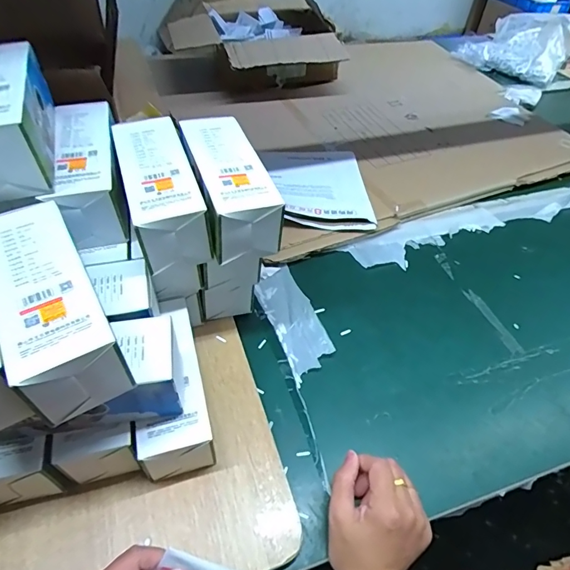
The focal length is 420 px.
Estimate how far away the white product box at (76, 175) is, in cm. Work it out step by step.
Edges: (67, 104), (89, 248)
True size ~ 16.1 cm
Size in pixels = sqrt((89 - 67)**2 + (248 - 104)**2) = 146 px
Distance from the camera = focal length * true size / size in pixels = 420 * 16.1 / 146 = 46.3 cm
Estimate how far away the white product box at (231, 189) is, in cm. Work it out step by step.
Edges: (220, 116), (261, 258)
True size ~ 16.4 cm
Size in pixels = sqrt((261 - 220)**2 + (258 - 116)**2) = 148 px
Distance from the camera = focal length * true size / size in pixels = 420 * 16.4 / 148 = 46.5 cm
